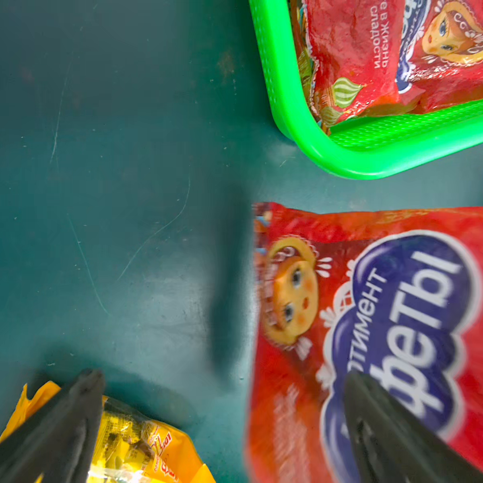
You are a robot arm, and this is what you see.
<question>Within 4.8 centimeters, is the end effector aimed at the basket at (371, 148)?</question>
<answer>no</answer>
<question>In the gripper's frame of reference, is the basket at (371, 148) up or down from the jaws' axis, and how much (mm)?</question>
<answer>Move 54 millimeters up.</answer>
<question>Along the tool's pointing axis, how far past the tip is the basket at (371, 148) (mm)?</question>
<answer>128 millimeters from the fingertips.</answer>
